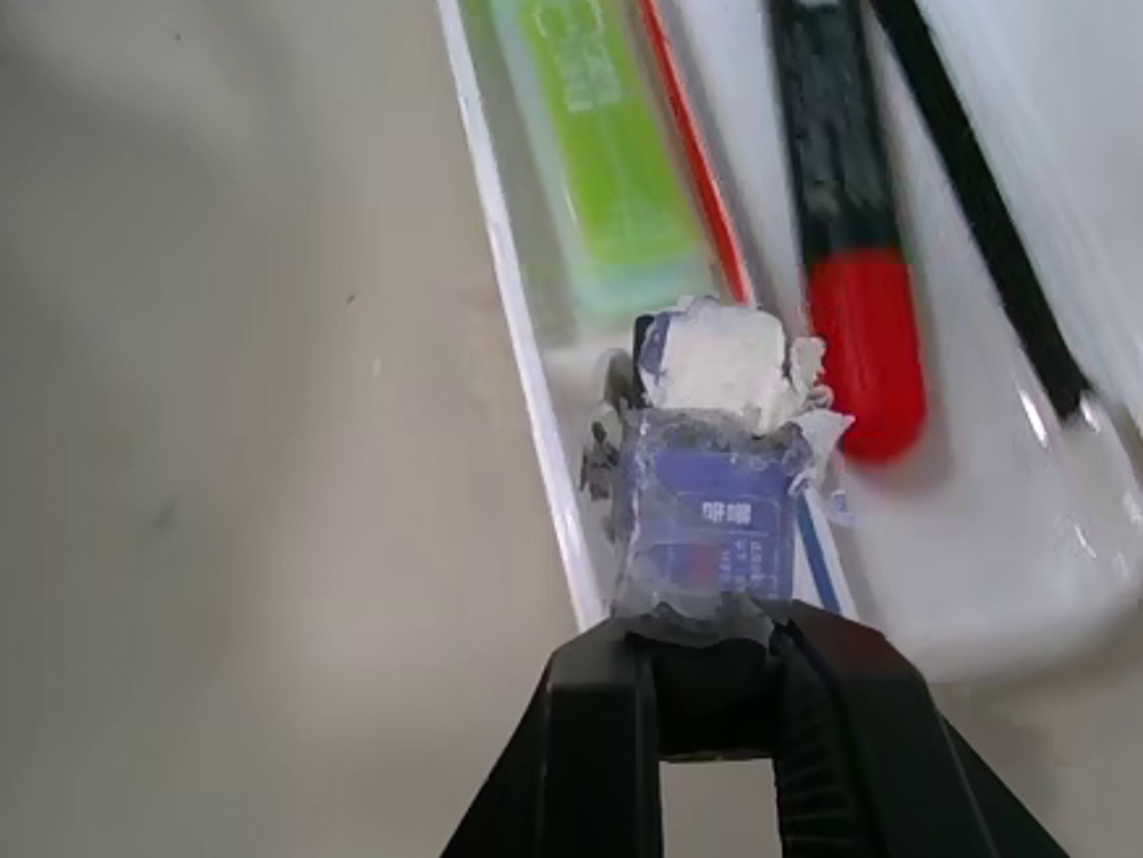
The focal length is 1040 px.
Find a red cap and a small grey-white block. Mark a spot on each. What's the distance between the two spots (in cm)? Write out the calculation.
Red cap: pixel (859, 362), depth ≈ 16.9 cm
Small grey-white block: pixel (707, 480), depth ≈ 9.7 cm
Difference in the image plane ≈ 3.9 cm
Depth difference = 16.9 - 9.7 = 7.2 cm
Distance = sqrt(difference in the image plane^2 + depth difference^2) = sqrt(3.9^2 + 7.2^2) = 8.2 cm
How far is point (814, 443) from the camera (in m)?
0.104
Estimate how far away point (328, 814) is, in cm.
16.2
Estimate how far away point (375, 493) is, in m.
0.183
